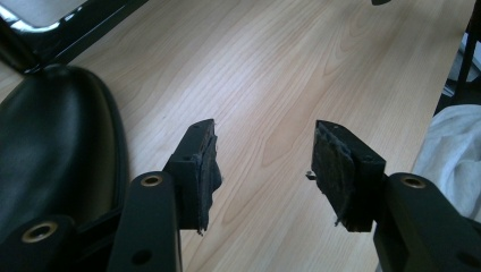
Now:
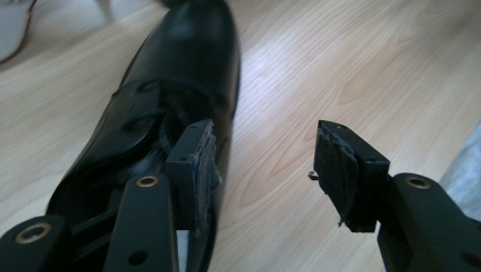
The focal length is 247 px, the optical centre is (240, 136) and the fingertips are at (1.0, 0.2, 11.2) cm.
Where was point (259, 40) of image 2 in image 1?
[155, 103]
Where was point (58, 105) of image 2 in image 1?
out of view
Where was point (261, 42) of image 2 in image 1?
[158, 105]
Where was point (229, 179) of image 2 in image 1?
out of view
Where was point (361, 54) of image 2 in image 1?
[283, 98]
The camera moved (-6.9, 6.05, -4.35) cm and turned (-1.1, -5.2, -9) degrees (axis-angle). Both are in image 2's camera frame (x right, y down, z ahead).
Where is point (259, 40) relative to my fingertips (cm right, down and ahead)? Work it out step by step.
Match in image 1: (155, 103)
Lens distortion: small
Without the rotation = (155, 103) rotated by (1.1, 5.2, 9) degrees = (185, 88)
Parallax in x = 185 - 259 = -74 px
Pixels from centre = 185 - 240 = -55 px
Depth = (focal length * move right - pixels from centre * move ahead) / parallax = (247 * (-6.9) - (-55) * (-4.35)) / (-74) = (-1704.3 - 239.25) / (-74) = -1943.55 / (-74) = 26.3 cm
Right of the camera = (x - centre x) * depth / focal length = (259 - 240) * 26.3 / 247 = 2.0 cm
Down from the camera = (y - centre y) * depth / focal length = (40 - 136) * 26.3 / 247 = -10.2 cm
Offset = (right, down, depth) - fingertips = (2.0, -10.2, 26.3) - (1.0, 0.2, 11.2) = (1.0, -10.4, 15.1) cm
Between the fingers? no
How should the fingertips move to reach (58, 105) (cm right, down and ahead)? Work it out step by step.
Match in image 1: out of view, so can't triangulate
Estimated depth ~ 21.1 cm
Right of the camera ~ -15.8 cm
Down from the camera ~ -2.6 cm
Offset = (right, down, depth) - fingertips = (-15.8, -2.6, 21.1) - (1.0, 0.2, 11.2) = (-16.8, -2.8, 9.9) cm
Between the fingers? no
